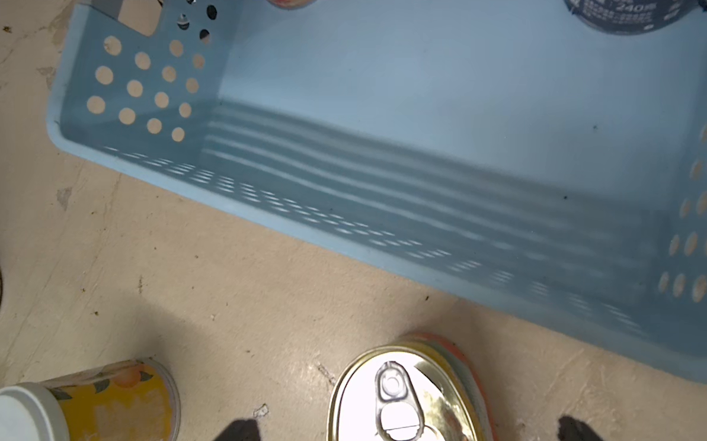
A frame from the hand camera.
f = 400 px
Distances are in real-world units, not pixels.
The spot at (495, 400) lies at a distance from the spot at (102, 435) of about 0.208 m.
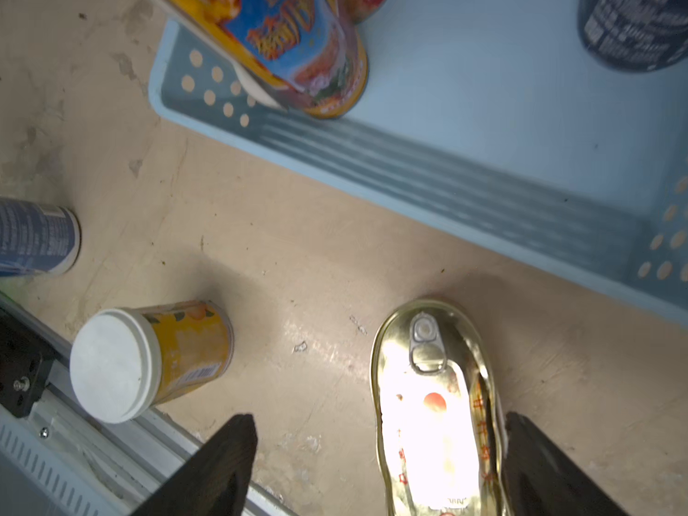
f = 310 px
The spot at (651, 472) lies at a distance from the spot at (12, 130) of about 0.652 m.
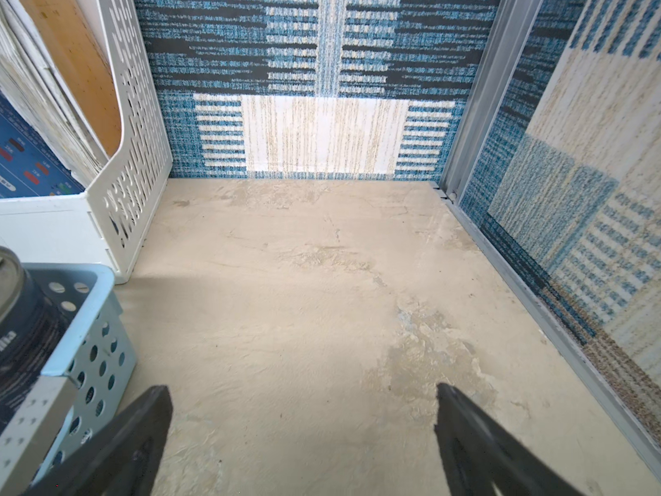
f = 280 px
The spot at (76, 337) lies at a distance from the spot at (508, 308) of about 0.331 m.
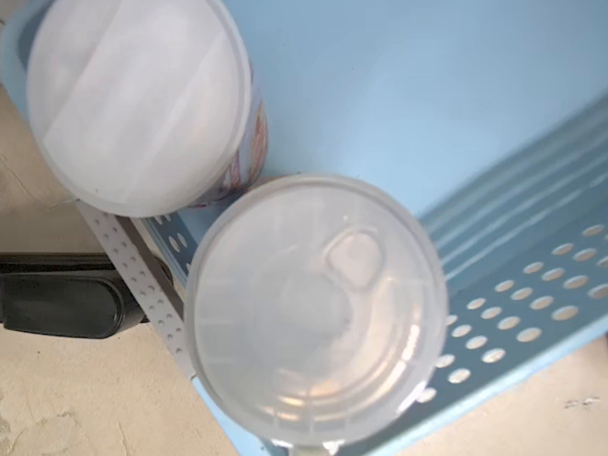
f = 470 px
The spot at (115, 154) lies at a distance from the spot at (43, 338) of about 0.184 m.
